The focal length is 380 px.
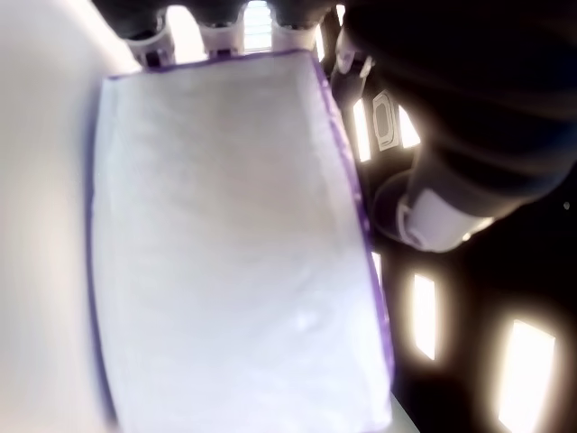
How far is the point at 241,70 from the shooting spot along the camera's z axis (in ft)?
0.341

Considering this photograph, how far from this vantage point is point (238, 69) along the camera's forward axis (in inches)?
4.09

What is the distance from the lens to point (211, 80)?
0.336 ft

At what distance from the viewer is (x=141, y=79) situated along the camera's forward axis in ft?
0.329

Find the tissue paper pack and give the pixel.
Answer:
(235,244)

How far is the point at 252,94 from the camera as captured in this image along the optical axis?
10.3 cm
